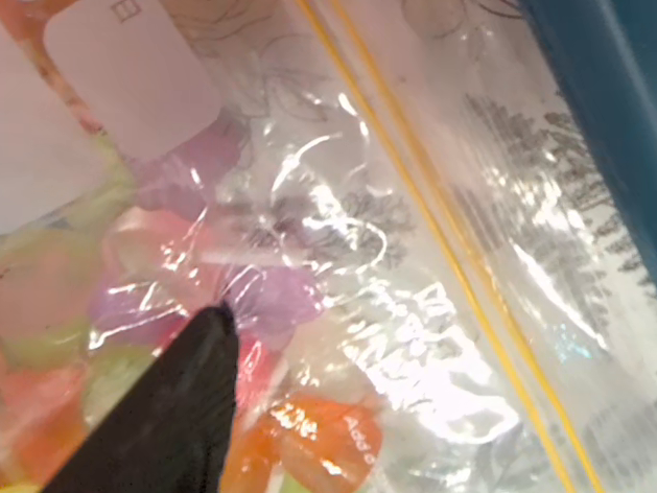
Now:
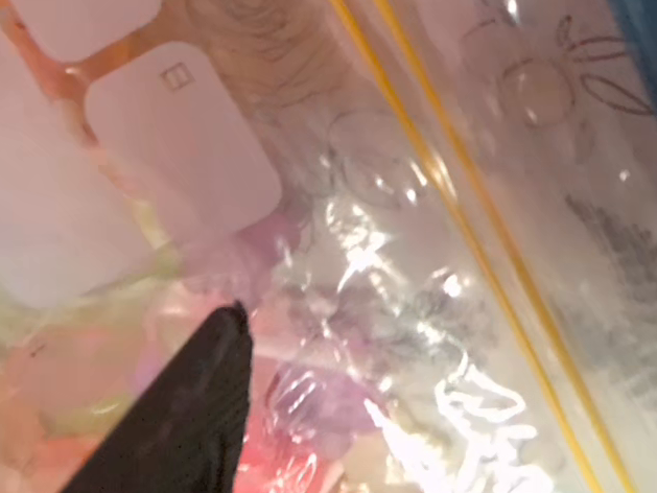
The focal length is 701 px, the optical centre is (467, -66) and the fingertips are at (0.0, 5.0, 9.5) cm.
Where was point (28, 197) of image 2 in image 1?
out of view
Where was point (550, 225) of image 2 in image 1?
[450, 122]
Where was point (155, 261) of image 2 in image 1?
[110, 178]
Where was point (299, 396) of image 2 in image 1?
[244, 285]
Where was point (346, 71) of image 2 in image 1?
[273, 1]
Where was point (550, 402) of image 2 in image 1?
[460, 278]
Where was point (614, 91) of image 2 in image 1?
[494, 0]
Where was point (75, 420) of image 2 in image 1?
[37, 350]
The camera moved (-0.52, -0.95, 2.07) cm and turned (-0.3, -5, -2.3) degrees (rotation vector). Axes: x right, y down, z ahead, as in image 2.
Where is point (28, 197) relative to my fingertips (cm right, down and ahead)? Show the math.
In image 1: out of view, so can't triangulate
Estimated depth ≈ 11.9 cm
Right of the camera ≈ -7.4 cm
Down from the camera ≈ 4.2 cm
Offset = (right, down, depth) - fingertips = (-7.4, 4.2, 11.9) - (0.0, 5.0, 9.5) = (-7.4, -0.8, 2.4) cm
Between the fingers? no
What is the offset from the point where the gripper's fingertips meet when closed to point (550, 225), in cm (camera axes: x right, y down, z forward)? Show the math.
In image 1: (450, 122)
Lens distortion: small
Corrected for the turn = (450, 122) rotated by (0.3, 5, 2.3) degrees = (504, 119)
Parallax in y = 119 - 225 = -106 px
Pixels from centre = 119 - (-66) = 185 px
Depth = (focal length * move down - pixels from centre * move ahead) / parallax = (701 * (-0.95) - 185 * 2.07) / (-106) = (-665.95 - 382.95) / (-106) = -1048.9 / (-106) = 9.9 cm
Right of the camera ≈ 1.2 cm
Down from the camera ≈ 3.8 cm
Offset = (right, down, depth) - fingertips = (1.2, 3.8, 9.9) - (0.0, 5.0, 9.5) = (1.2, -1.2, 0.4) cm
Between the fingers? maybe
